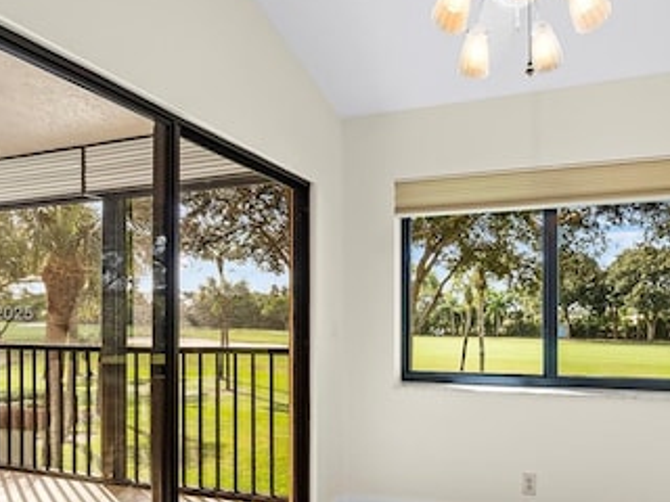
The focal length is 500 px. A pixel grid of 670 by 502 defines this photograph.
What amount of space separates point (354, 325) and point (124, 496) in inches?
61.8

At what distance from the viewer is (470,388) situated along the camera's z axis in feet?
8.96

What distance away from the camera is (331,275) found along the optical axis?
119 inches

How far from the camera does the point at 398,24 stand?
2.50 metres

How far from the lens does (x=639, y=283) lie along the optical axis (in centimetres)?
248

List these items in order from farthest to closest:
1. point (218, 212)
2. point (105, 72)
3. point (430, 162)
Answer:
point (430, 162) > point (218, 212) > point (105, 72)

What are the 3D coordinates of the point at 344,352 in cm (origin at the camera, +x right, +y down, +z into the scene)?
(9, 64, 308)

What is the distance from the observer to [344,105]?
10.3ft

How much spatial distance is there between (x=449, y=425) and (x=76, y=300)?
194cm

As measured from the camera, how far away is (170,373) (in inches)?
79.2

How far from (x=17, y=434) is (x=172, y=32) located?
1442 millimetres

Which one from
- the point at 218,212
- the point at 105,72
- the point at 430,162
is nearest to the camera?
the point at 105,72

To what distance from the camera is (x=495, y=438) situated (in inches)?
103

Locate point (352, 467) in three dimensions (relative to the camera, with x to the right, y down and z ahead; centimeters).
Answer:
(13, 133, 298)

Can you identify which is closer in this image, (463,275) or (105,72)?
(105,72)

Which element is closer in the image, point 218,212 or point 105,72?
point 105,72

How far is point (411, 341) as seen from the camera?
307 centimetres

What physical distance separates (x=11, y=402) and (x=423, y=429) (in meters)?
1.97

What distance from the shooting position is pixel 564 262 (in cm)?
269

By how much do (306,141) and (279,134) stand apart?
25cm

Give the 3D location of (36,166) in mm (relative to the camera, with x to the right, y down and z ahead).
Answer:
(-829, -223, 1722)

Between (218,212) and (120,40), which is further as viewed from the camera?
(218,212)

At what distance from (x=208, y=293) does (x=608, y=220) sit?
2.09m
